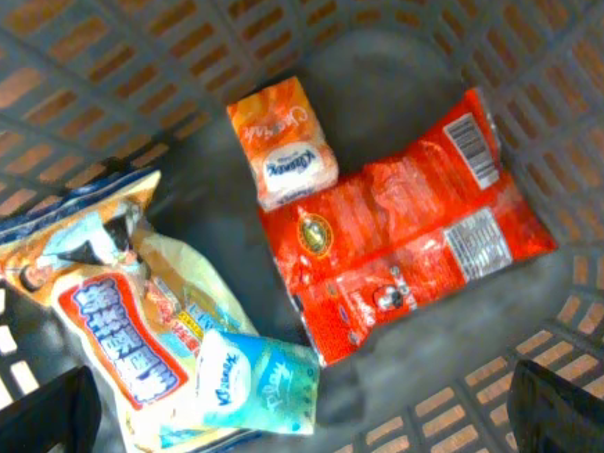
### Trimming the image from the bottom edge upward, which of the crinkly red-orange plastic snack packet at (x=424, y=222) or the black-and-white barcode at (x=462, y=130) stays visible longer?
the black-and-white barcode

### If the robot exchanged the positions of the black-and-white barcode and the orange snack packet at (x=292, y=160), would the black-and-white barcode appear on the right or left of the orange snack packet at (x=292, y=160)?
left

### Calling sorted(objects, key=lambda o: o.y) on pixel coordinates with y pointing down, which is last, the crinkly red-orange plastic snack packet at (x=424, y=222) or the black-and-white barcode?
the crinkly red-orange plastic snack packet

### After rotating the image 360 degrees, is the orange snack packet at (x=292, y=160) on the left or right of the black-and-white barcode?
left

